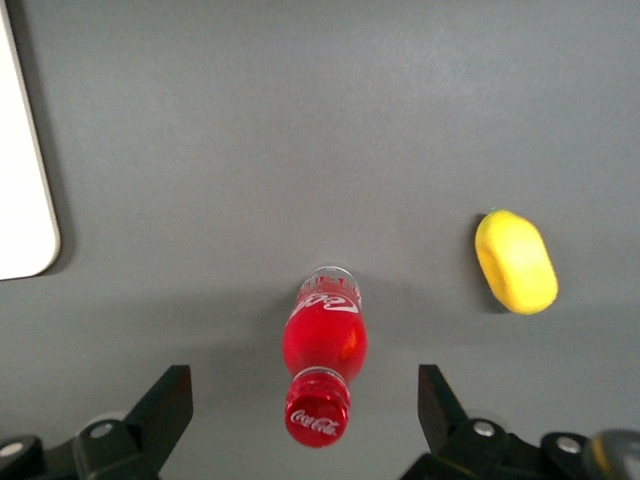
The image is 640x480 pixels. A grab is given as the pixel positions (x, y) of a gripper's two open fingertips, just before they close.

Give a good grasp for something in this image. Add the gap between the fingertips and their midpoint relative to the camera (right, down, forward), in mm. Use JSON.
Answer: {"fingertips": [[465, 275], [549, 251]], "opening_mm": 72, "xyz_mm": [152, 19, 320]}

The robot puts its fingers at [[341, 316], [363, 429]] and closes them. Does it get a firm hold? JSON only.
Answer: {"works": true}

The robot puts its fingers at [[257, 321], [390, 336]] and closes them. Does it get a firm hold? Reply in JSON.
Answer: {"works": false, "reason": "slips"}

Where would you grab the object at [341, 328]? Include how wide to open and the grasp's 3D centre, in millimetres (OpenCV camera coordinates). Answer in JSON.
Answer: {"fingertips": [[253, 370], [384, 382]], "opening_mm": 61, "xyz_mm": [-2, 63, 178]}

